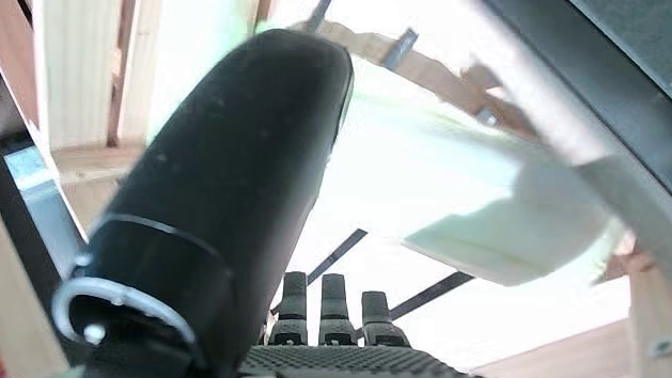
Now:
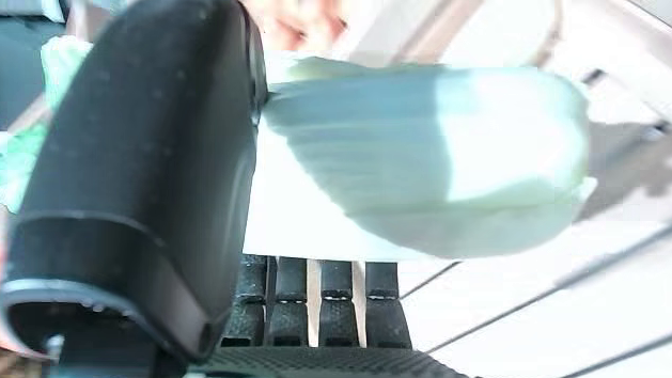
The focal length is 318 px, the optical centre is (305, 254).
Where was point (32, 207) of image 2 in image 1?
moved
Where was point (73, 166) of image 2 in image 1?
moved
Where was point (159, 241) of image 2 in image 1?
on the gripper
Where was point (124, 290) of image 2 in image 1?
on the gripper
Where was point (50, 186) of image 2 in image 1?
moved
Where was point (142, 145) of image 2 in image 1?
moved
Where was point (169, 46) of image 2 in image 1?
moved
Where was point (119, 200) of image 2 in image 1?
moved
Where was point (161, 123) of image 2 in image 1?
moved
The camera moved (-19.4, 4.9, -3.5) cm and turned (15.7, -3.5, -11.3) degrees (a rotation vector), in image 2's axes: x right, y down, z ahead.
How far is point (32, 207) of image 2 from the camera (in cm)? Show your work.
Same point in image 1: it moved, so can't triangulate
Depth ≈ 4.9 cm
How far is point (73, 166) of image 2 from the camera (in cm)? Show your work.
Same point in image 1: it moved, so can't triangulate
Depth ≈ 5.2 cm
